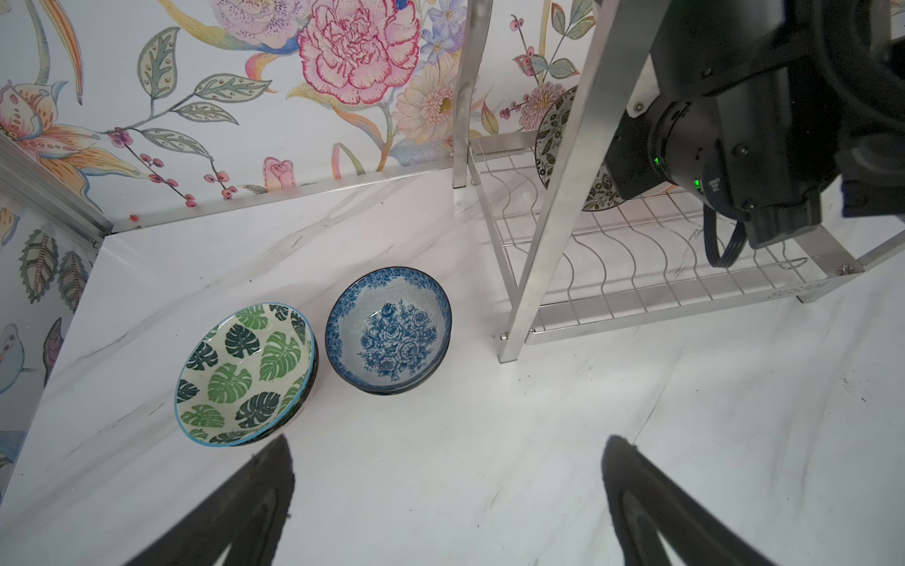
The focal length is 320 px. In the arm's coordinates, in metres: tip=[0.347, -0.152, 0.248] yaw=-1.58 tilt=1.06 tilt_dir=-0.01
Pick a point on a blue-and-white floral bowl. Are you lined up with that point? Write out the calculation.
Blue-and-white floral bowl: pixel (389, 331)
Going straight down, the gripper lands at: (449, 489)
Gap right in the image ≈ -0.063 m
Gap up in the image ≈ 0.131 m
Image right, in the arm's axes = (cos(yaw), sin(yaw)) = (cos(-1.58), sin(-1.58)) = (-0.009, -1.000)
Image up, in the arm's axes = (-sin(yaw), cos(yaw)) = (1.000, -0.009)
Move = gap right × image right + gap up × image up = -0.063 × (-0.009, -1.000) + 0.131 × (1.000, -0.009) = (0.132, 0.062) m
Goal = tip + move = (0.347, -0.152) + (0.132, 0.062) = (0.479, -0.090) m
Distance to move = √(0.132² + 0.062²) = 0.146 m
Lined up (within 0.02 m)? 0.146 ≥ 0.02, so no
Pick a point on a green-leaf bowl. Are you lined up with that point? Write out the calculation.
Green-leaf bowl: pixel (245, 373)
Going straight down, the gripper lands at: (449, 489)
Gap right in the image ≈ -0.206 m
Gap up in the image ≈ 0.092 m
Image right, in the arm's axes = (cos(yaw), sin(yaw)) = (cos(-1.58), sin(-1.58)) = (-0.009, -1.000)
Image up, in the arm's axes = (-sin(yaw), cos(yaw)) = (1.000, -0.009)
Move = gap right × image right + gap up × image up = -0.206 × (-0.009, -1.000) + 0.092 × (1.000, -0.009) = (0.094, 0.205) m
Goal = tip + move = (0.347, -0.152) + (0.094, 0.205) = (0.441, 0.053) m
Distance to move = √(0.094² + 0.205²) = 0.226 m
Lined up (within 0.02 m)? 0.226 ≥ 0.02, so no
